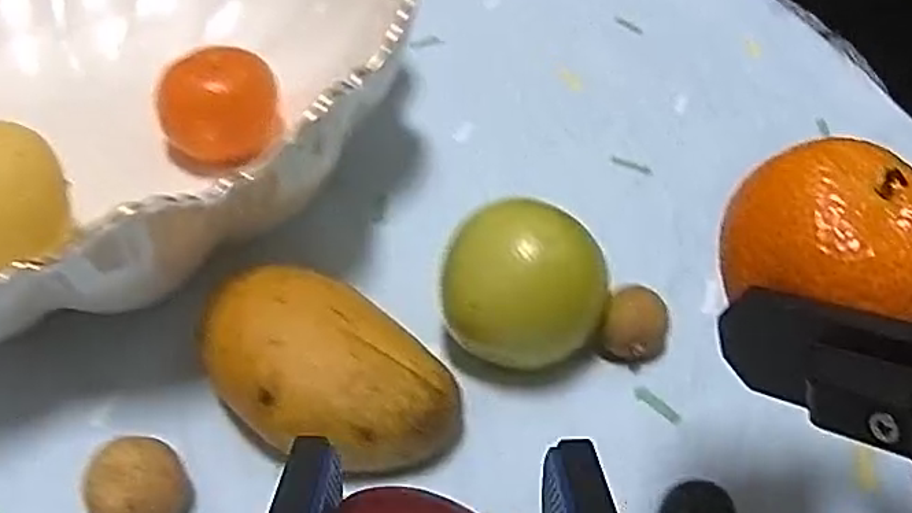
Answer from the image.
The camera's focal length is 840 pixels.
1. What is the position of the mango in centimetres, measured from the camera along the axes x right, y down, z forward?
(-2.9, 2.9, 20.9)
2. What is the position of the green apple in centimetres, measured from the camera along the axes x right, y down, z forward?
(2.2, 0.8, 22.3)
